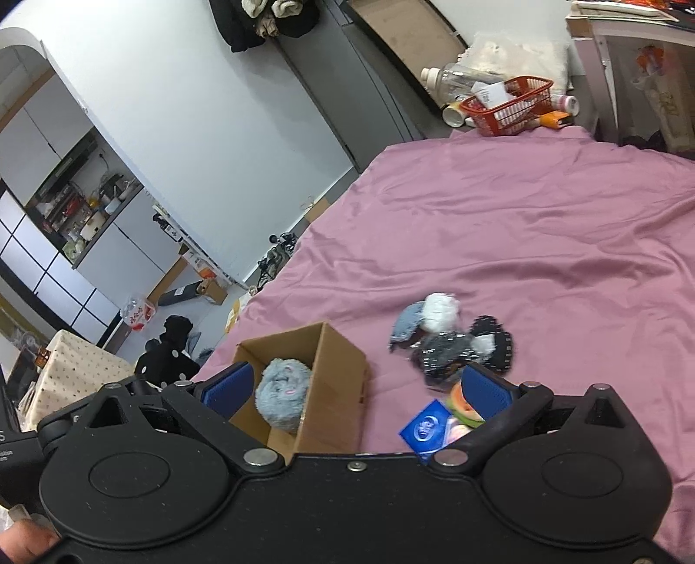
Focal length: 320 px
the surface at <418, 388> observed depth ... 0.3 meters
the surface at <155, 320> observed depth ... 2.0 meters
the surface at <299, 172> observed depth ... 1.6 meters
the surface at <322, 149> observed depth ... 1.6 meters
